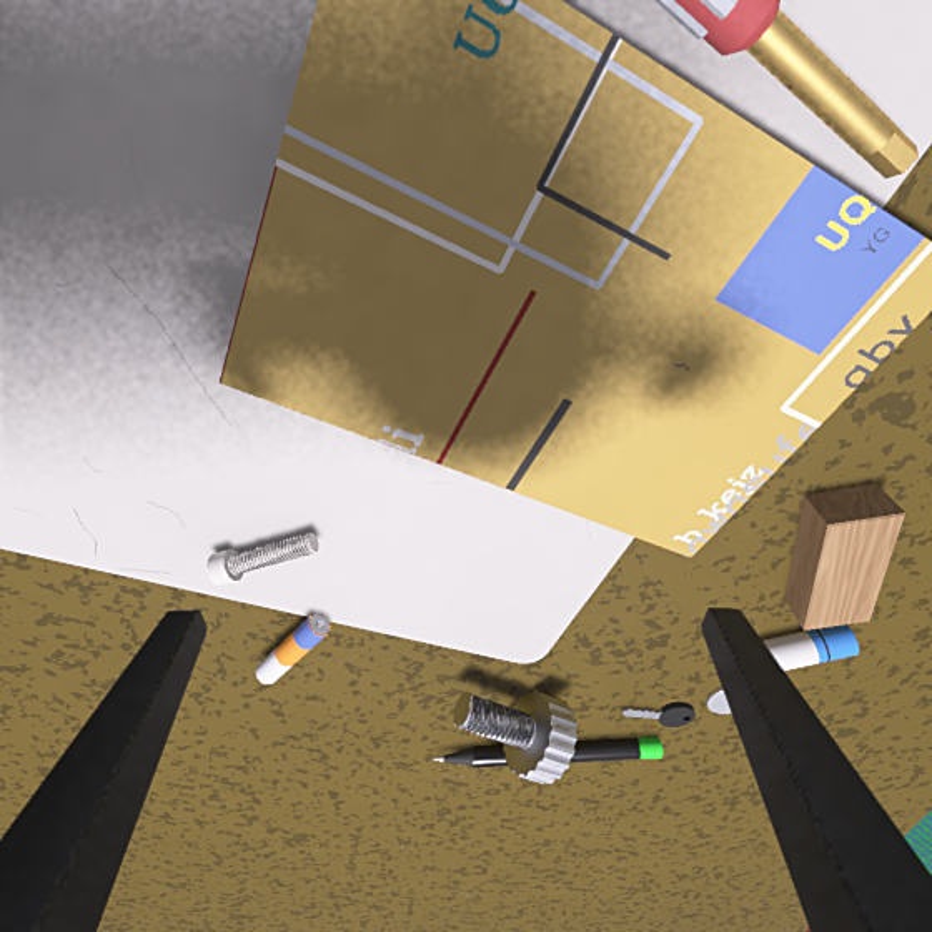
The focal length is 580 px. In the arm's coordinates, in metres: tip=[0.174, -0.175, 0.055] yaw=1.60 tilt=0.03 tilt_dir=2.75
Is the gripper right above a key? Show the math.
Key: pixel (664, 714)
Where the gripper would land: (453, 432)
Gap right in the picture ≈ 0.107 m
Gap up in the picture ≈ -0.178 m
Picture right, in the arm's axes = (cos(yaw), sin(yaw)) = (cos(1.60), sin(1.60)) = (-0.029, 1.000)
Picture up, in the arm's axes = (-sin(yaw), cos(yaw)) = (-1.000, -0.029)
Move = gap right · picture right + gap up · picture up = 0.107 · (-0.029, 1.000) + (-0.178) · (-1.000, -0.029) = (0.175, 0.112) m
New position = tip + move = (0.174, -0.175) + (0.175, 0.112) = (0.349, -0.063) m
Length of the move = √(0.175² + 0.112²) = 0.208 m
Lined up (within 0.02 m)? 0.208 ≥ 0.02, so no
